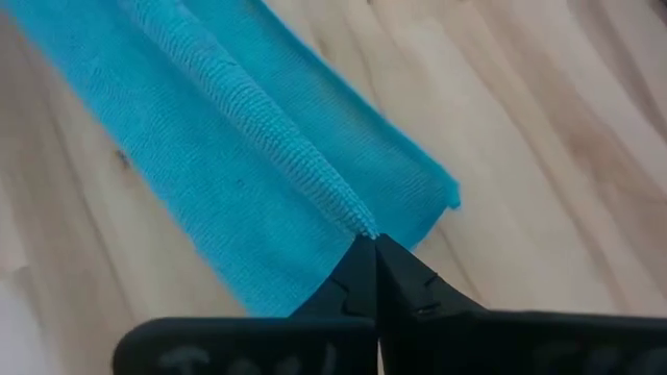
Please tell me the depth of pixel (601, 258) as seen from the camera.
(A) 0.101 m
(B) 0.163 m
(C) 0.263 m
B

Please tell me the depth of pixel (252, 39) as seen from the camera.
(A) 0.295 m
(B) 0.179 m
B

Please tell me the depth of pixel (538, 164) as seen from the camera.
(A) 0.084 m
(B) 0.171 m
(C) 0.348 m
B

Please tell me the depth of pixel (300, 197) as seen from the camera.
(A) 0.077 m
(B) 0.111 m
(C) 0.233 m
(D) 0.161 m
D

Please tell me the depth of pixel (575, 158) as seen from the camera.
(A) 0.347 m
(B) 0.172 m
B

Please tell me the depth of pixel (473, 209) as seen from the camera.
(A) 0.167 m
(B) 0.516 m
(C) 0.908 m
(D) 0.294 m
A

